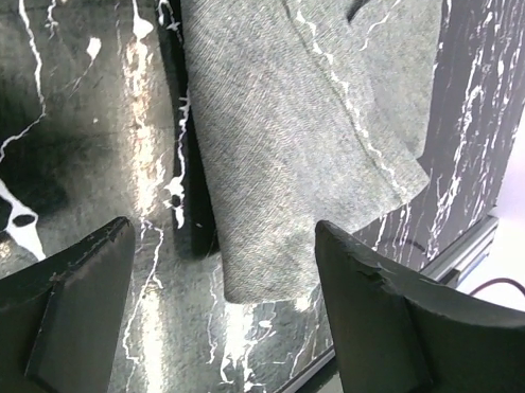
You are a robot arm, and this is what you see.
Operator: What advance is still needed to bring the fingertips level with the large dark charcoal-grey cloth napkin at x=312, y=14? Answer in a sentence.
Robot: Moving straight along its axis, the tool tip reaches the level of the large dark charcoal-grey cloth napkin after 10.1 cm.
Operator: Are the gripper and the large dark charcoal-grey cloth napkin aligned to within 3.8 cm?
Robot: No.
